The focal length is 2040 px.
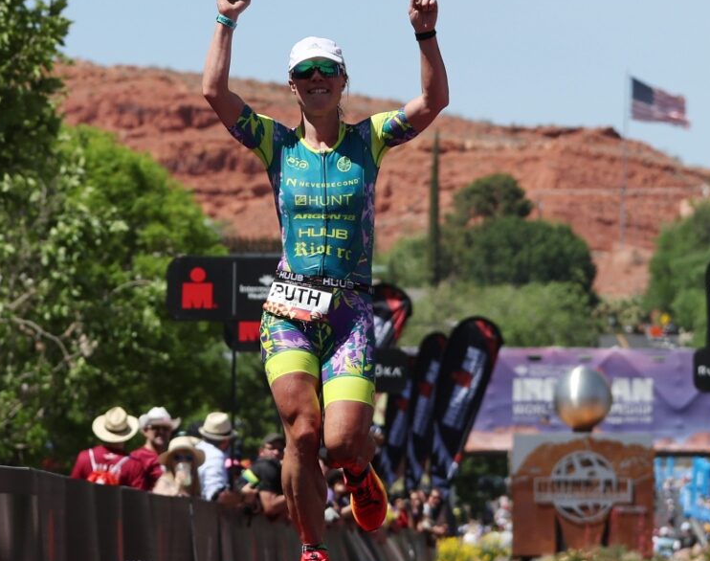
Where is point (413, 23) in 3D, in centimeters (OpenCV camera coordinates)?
(23, -101, 803)

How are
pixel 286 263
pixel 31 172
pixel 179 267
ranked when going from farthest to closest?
pixel 31 172 → pixel 179 267 → pixel 286 263

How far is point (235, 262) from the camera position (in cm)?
1987

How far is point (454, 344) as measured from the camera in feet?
120

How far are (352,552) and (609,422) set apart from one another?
5742cm

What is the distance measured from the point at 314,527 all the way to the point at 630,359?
68.2 metres

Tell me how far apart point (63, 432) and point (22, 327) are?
286 inches

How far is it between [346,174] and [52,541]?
332cm

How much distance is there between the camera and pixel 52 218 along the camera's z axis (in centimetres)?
3676

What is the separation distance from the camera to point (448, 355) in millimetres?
36661

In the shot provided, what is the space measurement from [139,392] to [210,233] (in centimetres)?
1307

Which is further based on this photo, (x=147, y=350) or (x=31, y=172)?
(x=147, y=350)

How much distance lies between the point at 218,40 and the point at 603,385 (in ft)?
127

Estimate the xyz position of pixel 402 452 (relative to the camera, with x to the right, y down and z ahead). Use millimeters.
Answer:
(832, 3017, 35870)

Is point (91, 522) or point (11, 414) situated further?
point (11, 414)

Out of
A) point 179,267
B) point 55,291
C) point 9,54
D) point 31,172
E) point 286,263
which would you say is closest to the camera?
point 286,263

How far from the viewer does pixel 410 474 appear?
117 feet

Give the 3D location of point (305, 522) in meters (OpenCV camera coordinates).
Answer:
(-0.19, 0.93, 7.88)

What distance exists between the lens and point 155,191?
5692 centimetres

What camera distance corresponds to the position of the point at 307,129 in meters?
8.03

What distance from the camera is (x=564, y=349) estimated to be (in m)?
75.6

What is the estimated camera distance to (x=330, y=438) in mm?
7662

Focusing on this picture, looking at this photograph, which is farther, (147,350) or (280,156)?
(147,350)
